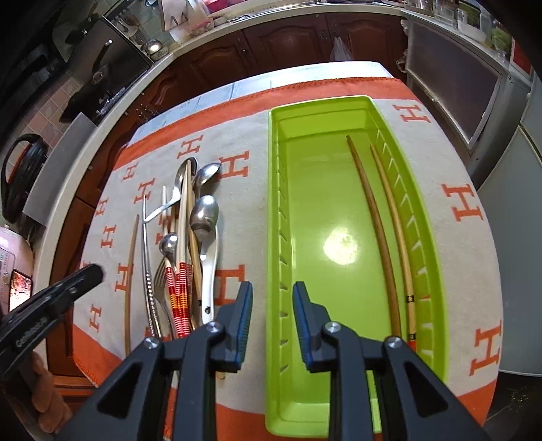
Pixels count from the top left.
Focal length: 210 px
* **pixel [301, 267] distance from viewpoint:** 17.5 centimeters.
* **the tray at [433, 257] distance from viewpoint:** 10.7 centimeters.
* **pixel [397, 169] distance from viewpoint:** 15.0 centimeters.
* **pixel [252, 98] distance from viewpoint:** 31.2 centimeters.
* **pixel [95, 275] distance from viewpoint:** 13.0 centimeters.
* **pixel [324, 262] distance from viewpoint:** 17.1 centimeters.
